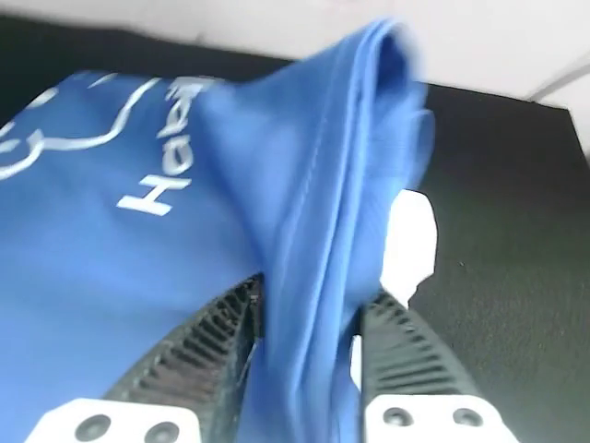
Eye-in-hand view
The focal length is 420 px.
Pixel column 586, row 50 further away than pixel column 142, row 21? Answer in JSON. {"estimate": true}
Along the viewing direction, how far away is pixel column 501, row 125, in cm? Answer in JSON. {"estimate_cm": 36.2}
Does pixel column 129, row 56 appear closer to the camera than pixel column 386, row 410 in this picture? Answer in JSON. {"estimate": false}
